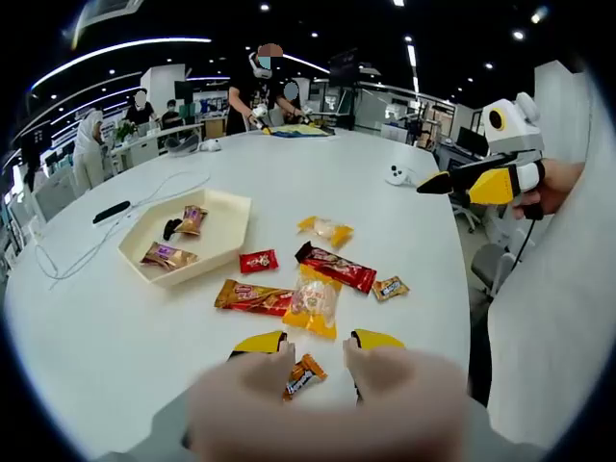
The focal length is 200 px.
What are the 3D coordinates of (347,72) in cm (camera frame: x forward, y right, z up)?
(132.1, 28.4, 142.3)

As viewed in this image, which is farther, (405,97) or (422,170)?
(405,97)

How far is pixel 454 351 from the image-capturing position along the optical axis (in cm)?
14.9

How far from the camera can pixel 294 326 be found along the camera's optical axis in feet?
0.574

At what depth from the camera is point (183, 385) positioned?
0.108 meters

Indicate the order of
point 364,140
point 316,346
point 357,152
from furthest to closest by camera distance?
point 364,140
point 357,152
point 316,346

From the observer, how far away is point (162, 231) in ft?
0.841

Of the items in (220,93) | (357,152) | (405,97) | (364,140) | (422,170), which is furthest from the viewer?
(405,97)

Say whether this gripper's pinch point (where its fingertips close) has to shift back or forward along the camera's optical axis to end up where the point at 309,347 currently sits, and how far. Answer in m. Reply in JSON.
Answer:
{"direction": "forward", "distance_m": 0.035}

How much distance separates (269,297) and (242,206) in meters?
0.169

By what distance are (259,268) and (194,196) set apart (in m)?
0.206

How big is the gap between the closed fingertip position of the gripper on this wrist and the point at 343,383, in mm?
73

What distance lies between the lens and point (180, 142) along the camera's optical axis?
2.158 feet

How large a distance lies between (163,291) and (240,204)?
0.175m

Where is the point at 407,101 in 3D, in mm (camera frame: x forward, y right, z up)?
(4643, 2771, 4062)

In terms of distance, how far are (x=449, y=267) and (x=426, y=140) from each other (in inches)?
217.33

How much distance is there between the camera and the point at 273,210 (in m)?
0.342

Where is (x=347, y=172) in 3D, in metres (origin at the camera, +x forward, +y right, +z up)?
(0.546, 0.092, 0.180)

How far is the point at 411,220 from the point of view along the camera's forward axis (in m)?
0.358

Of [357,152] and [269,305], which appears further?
[357,152]

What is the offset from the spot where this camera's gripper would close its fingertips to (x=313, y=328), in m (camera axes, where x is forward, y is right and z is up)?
(0.041, 0.001, -0.029)

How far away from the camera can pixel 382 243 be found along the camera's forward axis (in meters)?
0.293

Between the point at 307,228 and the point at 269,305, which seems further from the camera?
the point at 307,228

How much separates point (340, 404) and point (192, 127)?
11.563 feet

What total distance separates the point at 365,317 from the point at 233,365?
5.94 inches

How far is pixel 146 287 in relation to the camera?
179 mm

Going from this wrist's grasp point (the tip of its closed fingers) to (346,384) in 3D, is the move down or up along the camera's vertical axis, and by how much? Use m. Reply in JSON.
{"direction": "down", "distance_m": 0.069}
